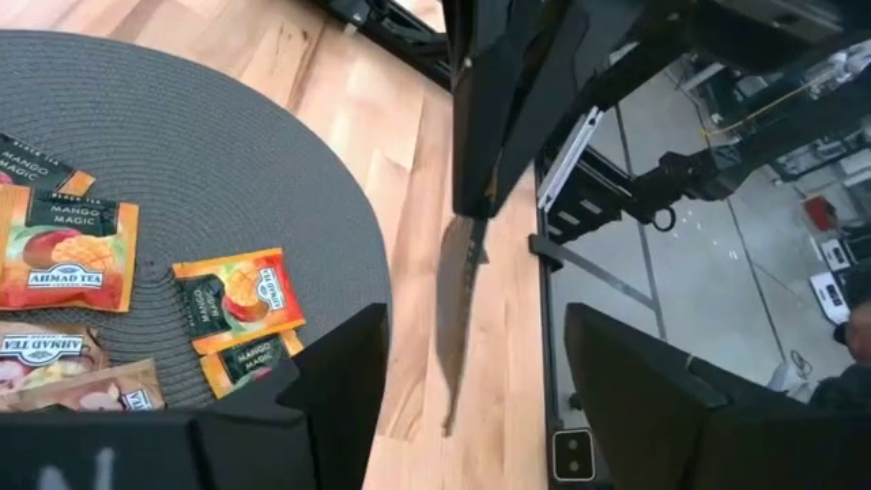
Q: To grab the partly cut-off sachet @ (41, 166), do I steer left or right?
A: Left
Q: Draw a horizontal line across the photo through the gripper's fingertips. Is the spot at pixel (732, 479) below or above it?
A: Below
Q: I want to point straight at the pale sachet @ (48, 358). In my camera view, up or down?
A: Down
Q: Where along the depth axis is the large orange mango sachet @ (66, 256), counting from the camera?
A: 257 mm
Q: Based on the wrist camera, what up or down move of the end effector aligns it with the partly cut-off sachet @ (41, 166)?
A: 11 mm up
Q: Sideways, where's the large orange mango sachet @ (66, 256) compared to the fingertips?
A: 231 mm left
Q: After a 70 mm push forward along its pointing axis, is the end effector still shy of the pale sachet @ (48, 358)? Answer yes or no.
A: Yes
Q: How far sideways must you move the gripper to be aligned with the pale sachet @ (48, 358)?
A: 217 mm left
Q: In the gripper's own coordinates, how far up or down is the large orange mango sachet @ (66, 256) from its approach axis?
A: 37 mm down
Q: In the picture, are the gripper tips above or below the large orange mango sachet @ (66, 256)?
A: Below
